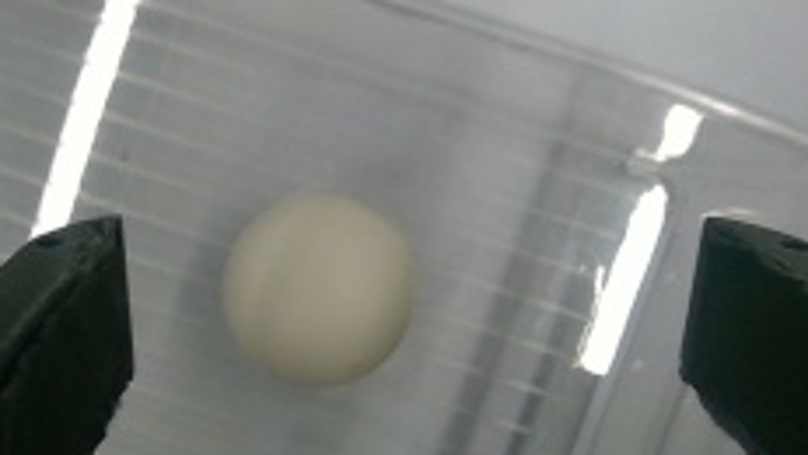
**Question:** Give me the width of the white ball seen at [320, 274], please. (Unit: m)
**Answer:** 0.041 m

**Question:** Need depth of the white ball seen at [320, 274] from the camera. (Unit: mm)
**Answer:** 163 mm

